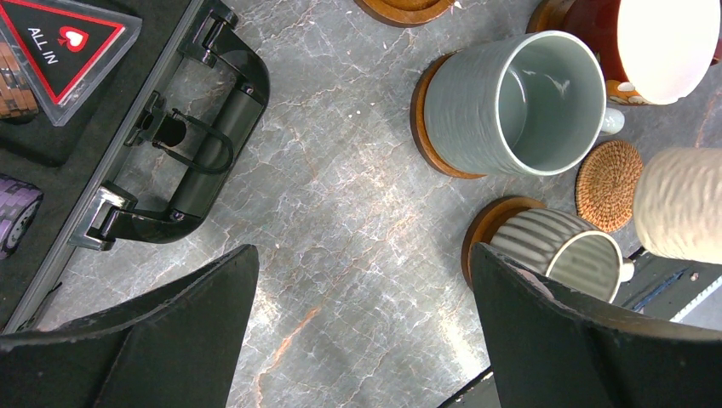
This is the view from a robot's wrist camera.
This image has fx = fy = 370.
### what is distance of the light orange-brown woven coaster at (x=606, y=184) to the camera
38.8 cm

### which is nearer, the surface at (x=120, y=218) or the surface at (x=318, y=392)
the surface at (x=120, y=218)

### the depth at the surface at (x=444, y=51)?
30.6 cm

### At what distance from the camera does the glossy brown round coaster at (x=485, y=225) appear?
33.7 cm

### Based on this photo, what's the distance between the light orange-brown woven coaster at (x=606, y=184) and the surface at (x=201, y=360)?
42.2 cm

### the surface at (x=201, y=360) further from lens than the surface at (x=416, y=200)
True or false?
false

